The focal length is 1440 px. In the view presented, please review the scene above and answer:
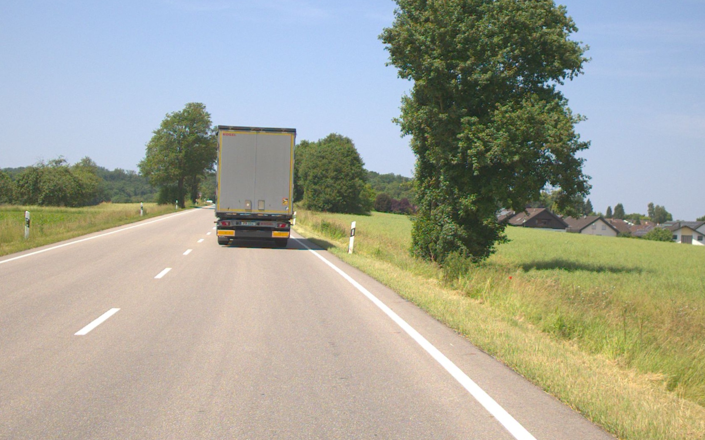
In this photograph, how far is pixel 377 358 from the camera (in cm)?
1432

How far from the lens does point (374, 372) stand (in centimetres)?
1325

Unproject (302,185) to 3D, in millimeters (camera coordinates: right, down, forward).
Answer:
(-1613, -1098, 46409)

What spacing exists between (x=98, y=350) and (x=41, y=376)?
7.35ft

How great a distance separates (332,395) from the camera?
1155 centimetres

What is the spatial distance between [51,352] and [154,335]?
2.06 meters

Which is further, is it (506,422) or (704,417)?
(704,417)

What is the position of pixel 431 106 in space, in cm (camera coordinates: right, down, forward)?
(243, -348, 4449)

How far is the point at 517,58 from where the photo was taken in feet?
138

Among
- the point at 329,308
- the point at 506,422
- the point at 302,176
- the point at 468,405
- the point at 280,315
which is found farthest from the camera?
the point at 302,176

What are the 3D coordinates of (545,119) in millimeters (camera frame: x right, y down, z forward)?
(5556, -2887, 41664)

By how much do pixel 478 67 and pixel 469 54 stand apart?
65 centimetres

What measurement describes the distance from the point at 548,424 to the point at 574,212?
3435 cm

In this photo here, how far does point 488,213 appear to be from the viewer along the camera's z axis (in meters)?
42.7

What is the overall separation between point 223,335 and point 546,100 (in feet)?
88.6

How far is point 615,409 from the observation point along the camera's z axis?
10.4 meters

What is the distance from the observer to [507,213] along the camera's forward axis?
42290 mm

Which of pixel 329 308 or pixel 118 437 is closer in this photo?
pixel 118 437

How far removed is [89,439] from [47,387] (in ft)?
8.77

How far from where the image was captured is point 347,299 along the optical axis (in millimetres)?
22804

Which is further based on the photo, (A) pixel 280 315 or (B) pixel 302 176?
(B) pixel 302 176

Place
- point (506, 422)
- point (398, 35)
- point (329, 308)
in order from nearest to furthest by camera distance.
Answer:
point (506, 422) < point (329, 308) < point (398, 35)

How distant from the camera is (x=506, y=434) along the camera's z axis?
31.7 ft
